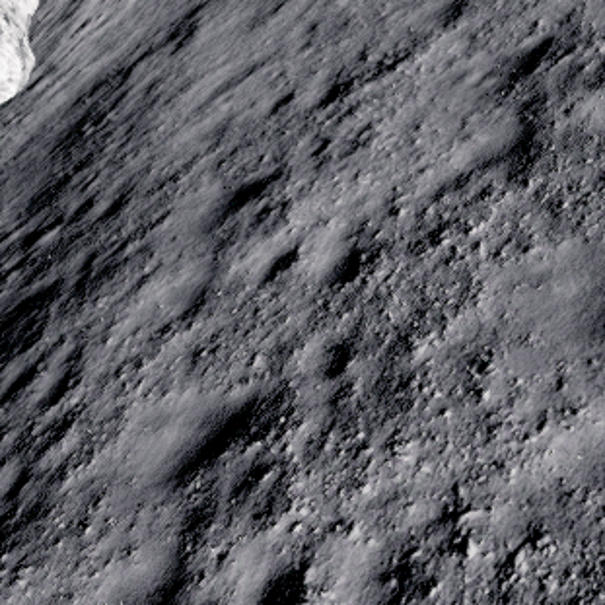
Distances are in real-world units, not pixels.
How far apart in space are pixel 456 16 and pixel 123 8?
13001 mm

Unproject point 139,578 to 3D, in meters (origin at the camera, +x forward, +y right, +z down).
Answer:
(5.36, -1.44, 2.47)

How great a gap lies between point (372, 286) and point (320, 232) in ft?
4.72

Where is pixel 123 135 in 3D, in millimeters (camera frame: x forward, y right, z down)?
(13508, -3452, -3146)

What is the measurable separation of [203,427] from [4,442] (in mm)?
3252

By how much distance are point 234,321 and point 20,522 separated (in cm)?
318

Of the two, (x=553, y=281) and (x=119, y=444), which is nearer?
(x=553, y=281)

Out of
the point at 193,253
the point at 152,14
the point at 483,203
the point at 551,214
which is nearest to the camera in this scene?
the point at 551,214

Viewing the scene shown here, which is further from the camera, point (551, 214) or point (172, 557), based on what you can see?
point (551, 214)

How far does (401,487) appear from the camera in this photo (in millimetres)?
4654

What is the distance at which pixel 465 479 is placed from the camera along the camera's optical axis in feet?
14.5

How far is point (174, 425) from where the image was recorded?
6588 millimetres

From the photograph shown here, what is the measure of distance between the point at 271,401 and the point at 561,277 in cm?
292

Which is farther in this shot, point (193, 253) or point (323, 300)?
point (193, 253)

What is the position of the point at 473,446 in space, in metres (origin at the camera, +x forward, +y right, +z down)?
(4.59, 1.33, 1.12)

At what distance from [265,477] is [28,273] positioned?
762 cm

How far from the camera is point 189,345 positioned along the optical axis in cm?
745

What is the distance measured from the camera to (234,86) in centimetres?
1224

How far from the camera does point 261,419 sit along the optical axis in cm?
599

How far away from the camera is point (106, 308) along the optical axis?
9.08 meters

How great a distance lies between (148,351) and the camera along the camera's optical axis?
25.6ft

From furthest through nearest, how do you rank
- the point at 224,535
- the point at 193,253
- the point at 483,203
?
the point at 193,253
the point at 483,203
the point at 224,535

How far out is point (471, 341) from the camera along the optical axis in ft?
17.5
